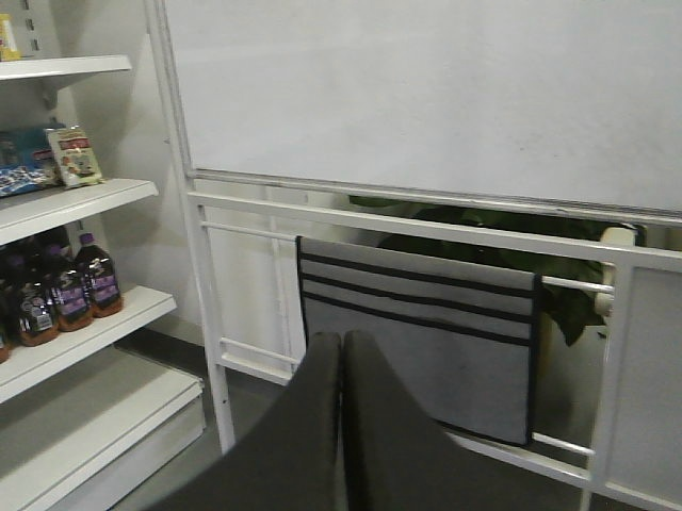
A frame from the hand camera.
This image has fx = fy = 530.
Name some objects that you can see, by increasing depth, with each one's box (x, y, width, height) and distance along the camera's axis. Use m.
- white metal frame: [146, 0, 536, 511], 0.763 m
- gray striped towel: [297, 237, 244, 208], 0.800 m
- white metal shelf: [0, 55, 132, 35], 1.104 m
- white metal shelf: [0, 179, 158, 66], 1.113 m
- white metal shelf: [0, 286, 176, 117], 1.133 m
- dark glass bottle: [6, 254, 53, 93], 1.195 m
- dark glass bottle: [43, 244, 50, 88], 1.230 m
- dark glass bottle: [75, 233, 48, 84], 1.309 m
- white metal shelf: [0, 347, 201, 164], 1.324 m
- snack box: [45, 126, 58, 62], 1.331 m

